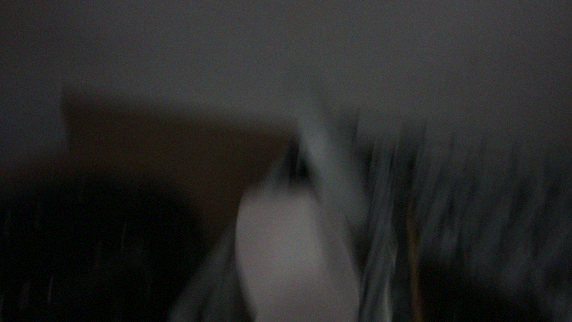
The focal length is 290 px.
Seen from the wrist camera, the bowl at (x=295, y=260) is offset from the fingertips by 0.3 inches right.
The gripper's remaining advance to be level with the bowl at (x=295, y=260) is 2.4 inches.
